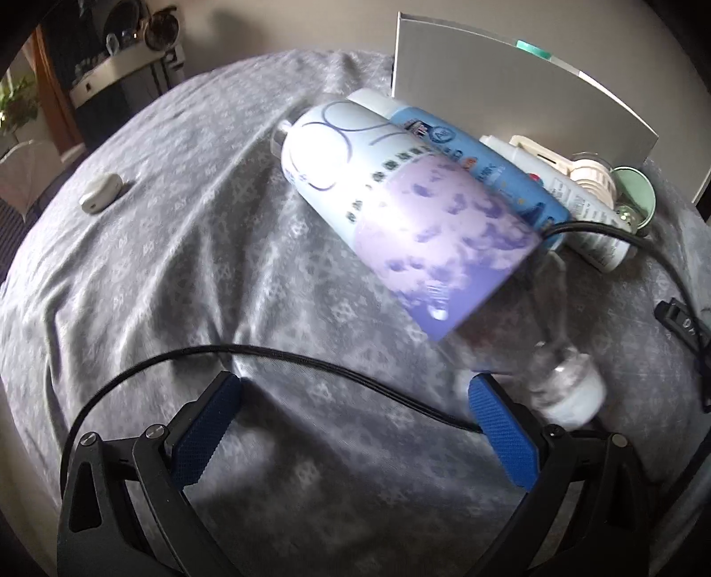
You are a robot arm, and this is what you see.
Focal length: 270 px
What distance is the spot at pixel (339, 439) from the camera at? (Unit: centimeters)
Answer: 10.5 cm.
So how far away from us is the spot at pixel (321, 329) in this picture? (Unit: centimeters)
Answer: 12.5 cm.
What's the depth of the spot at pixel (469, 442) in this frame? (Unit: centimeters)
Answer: 10.5 cm.
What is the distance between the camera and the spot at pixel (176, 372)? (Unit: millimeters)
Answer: 112 mm.
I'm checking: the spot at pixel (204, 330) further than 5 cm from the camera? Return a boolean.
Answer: True
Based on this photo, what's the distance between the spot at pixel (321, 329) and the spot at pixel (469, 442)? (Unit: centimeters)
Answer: 8.7 cm.
